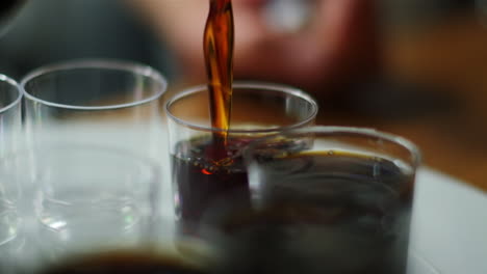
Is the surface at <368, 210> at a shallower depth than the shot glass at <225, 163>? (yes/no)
yes

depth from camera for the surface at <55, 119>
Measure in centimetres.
around 32.2 centimetres

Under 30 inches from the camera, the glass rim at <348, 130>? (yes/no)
yes

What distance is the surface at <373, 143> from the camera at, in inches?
around 11.2 inches

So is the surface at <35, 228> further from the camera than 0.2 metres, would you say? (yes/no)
yes

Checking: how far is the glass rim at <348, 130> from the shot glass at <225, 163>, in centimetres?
around 4.3 centimetres

